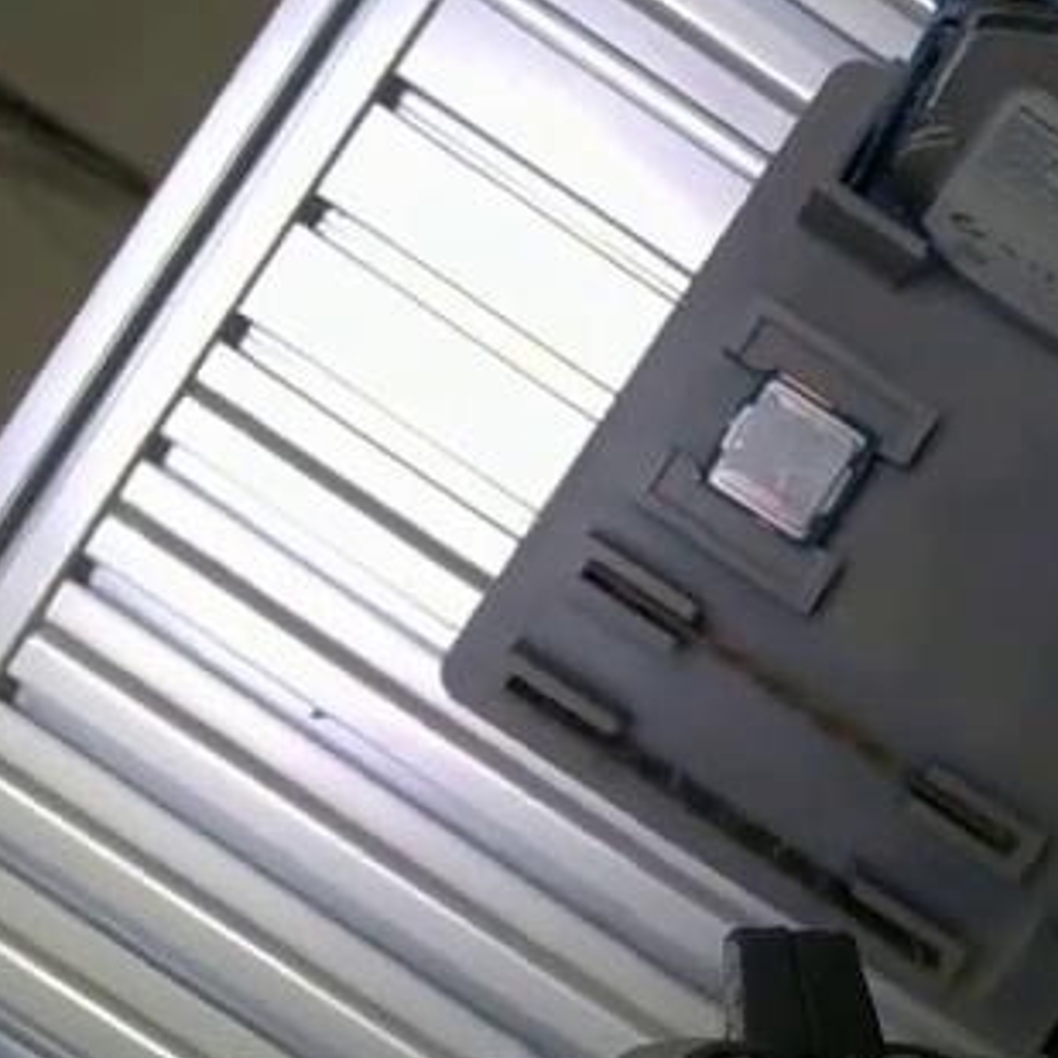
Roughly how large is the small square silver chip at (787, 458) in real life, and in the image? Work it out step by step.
True size ~ 3.5 cm
Edge pixels: (731, 422), (843, 494)
Size in pixels = sqrt((843 - 731)**2 + (494 - 422)**2) = 133 px
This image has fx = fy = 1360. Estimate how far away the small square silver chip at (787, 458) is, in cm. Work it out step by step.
Distance = focal length * true size / size in pixels = 1360 * 3.5 / 133 = 35.8 cm
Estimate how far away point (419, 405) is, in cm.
37.4
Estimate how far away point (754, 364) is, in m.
0.358
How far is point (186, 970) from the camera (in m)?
0.382
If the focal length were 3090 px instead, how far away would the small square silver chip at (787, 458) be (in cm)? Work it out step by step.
Distance = focal length * true size / size in pixels = 3090 * 3.5 / 133 = 81.3 cm
